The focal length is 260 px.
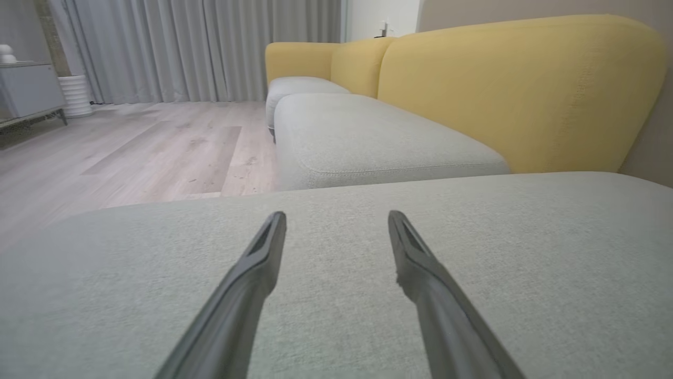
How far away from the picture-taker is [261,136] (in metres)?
1.910

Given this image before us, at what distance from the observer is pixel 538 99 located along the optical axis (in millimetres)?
610

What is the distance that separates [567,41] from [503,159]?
288mm

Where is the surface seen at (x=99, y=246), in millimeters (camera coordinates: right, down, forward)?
(-238, 46, 250)

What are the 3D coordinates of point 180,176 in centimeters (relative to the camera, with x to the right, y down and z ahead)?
(-77.4, -12.4, 126.0)

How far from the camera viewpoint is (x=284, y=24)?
119.09 inches

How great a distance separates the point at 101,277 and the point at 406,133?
65.9cm

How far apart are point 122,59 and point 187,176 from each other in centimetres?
268.1

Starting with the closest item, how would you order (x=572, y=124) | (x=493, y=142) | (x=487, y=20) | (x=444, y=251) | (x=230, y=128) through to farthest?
(x=444, y=251) < (x=572, y=124) < (x=493, y=142) < (x=487, y=20) < (x=230, y=128)

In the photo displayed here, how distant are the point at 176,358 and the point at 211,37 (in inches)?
146.11

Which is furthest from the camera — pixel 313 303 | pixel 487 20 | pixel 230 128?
pixel 230 128

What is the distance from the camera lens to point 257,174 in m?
1.300

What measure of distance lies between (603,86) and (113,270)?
88.8cm

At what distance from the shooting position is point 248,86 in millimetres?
3233

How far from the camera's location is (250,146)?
1.677 metres

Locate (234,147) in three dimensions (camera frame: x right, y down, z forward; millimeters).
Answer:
(-653, -343, 1647)

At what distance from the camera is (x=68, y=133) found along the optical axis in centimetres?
182.7

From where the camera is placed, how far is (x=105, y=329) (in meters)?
0.167

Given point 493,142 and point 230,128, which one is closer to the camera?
point 493,142

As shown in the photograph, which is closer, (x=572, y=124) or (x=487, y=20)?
(x=572, y=124)

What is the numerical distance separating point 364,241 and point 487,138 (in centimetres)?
70.1

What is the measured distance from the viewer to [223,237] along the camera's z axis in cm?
26.0

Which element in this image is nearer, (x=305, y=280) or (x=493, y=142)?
(x=305, y=280)
